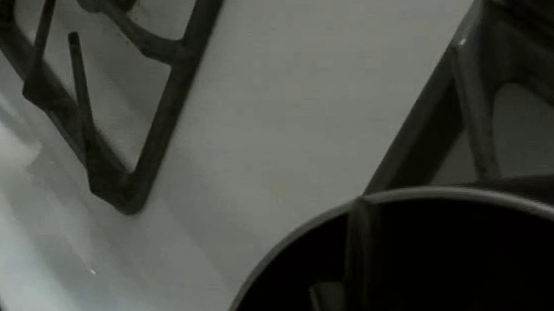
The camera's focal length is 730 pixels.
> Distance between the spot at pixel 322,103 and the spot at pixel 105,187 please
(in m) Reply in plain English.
It comes to 0.182 metres.
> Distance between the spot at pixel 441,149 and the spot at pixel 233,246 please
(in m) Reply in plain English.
It comes to 0.141 metres.
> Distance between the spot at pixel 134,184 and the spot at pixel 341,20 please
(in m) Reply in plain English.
It comes to 0.183 metres.
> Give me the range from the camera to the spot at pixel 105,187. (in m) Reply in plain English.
I'd estimate 0.469 metres.
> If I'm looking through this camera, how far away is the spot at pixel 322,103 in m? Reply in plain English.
0.351 metres from the camera.
